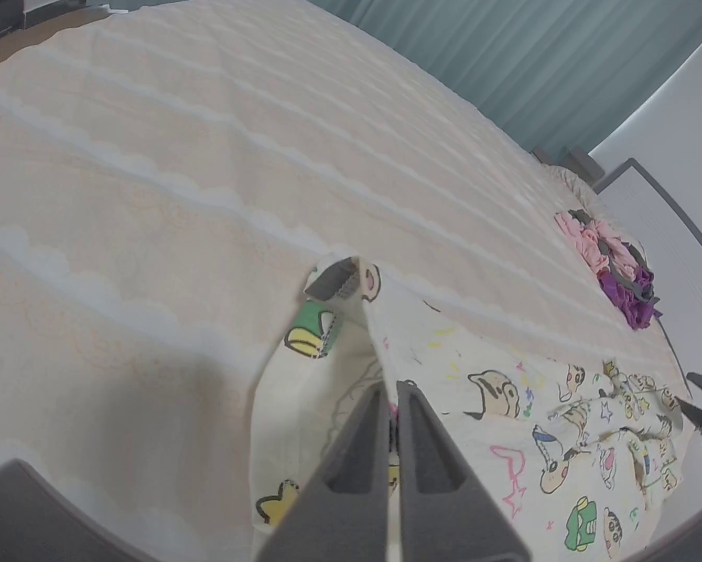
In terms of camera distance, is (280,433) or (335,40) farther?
(335,40)

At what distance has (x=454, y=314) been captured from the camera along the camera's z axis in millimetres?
194

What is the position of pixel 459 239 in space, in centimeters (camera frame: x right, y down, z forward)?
(10.7, -4.1, 25.5)

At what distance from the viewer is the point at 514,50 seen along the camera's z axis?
0.927m

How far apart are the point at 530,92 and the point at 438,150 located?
1422 millimetres

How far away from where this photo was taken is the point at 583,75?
0.929 metres

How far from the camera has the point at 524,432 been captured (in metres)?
0.120

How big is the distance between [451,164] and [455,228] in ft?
0.524

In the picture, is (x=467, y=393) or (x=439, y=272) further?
(x=439, y=272)

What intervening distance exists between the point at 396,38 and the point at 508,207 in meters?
1.202

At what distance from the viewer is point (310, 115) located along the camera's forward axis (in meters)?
0.246

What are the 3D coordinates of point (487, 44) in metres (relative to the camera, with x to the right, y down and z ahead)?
(0.653, -1.175, 0.939)

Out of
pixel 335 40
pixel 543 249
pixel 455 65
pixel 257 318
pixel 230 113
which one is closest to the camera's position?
pixel 257 318

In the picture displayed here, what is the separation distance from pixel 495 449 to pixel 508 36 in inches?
65.13

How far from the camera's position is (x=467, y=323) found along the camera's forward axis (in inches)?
7.70

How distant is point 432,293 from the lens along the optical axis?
7.64 inches

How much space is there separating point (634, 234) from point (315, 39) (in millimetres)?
1737

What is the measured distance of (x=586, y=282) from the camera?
0.426m

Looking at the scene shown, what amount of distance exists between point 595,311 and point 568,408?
346mm

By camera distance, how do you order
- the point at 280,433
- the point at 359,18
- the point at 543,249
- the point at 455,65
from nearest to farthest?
the point at 280,433 < the point at 543,249 < the point at 359,18 < the point at 455,65

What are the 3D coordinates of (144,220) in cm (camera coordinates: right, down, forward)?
(-10.7, -2.7, 12.1)

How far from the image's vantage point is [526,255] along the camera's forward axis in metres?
0.326

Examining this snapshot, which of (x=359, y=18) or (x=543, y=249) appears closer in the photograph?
(x=543, y=249)
